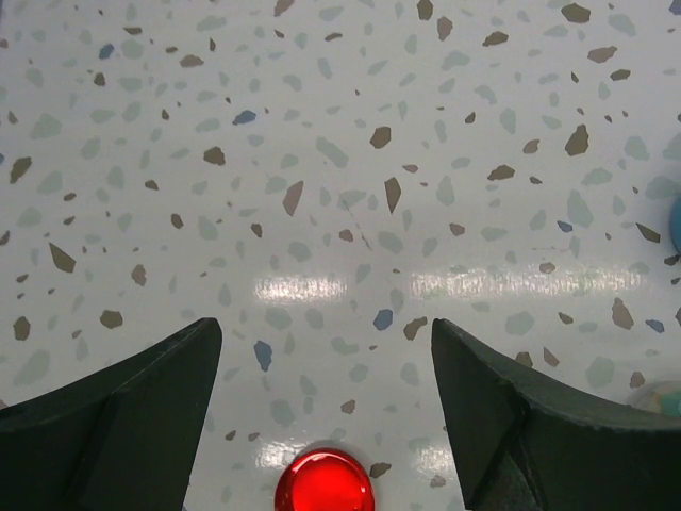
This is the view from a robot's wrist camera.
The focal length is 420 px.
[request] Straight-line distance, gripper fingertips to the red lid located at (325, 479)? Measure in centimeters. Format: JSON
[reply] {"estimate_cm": 17}
